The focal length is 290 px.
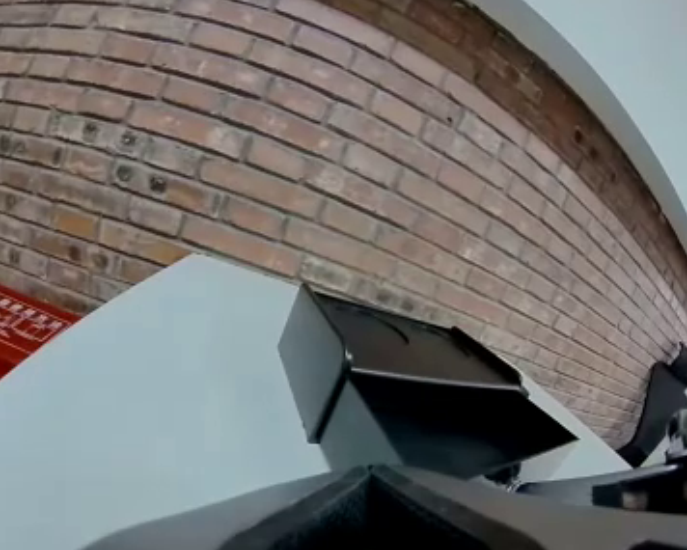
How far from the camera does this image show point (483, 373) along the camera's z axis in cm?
28.1

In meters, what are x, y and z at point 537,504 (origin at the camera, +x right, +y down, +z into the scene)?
(0.050, 0.059, 0.052)

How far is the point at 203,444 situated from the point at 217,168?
487mm

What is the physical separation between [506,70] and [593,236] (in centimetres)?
51.1

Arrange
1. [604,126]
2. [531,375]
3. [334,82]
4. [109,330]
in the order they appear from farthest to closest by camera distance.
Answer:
[531,375] → [604,126] → [334,82] → [109,330]

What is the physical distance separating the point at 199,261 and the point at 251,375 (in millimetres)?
321

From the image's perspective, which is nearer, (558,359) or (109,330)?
(109,330)

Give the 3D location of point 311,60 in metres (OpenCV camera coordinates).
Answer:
(-0.063, -0.400, 0.490)

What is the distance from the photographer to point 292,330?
0.916 feet

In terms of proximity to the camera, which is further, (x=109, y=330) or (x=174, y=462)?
(x=109, y=330)

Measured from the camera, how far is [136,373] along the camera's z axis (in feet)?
0.628

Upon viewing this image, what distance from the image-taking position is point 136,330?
0.790ft

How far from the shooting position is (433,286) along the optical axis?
634 millimetres

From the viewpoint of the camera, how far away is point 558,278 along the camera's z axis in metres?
0.686

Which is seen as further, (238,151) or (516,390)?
(238,151)

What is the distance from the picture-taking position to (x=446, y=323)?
661 mm

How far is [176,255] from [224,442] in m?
0.465

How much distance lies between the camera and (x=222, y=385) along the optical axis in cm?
22.2

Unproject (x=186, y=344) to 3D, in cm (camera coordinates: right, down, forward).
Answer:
(-15.1, 6.3, 25.6)

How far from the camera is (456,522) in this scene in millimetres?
53

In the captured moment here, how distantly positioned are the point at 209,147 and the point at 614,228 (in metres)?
1.074

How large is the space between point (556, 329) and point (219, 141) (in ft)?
3.194

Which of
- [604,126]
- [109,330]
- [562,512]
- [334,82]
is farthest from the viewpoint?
[604,126]
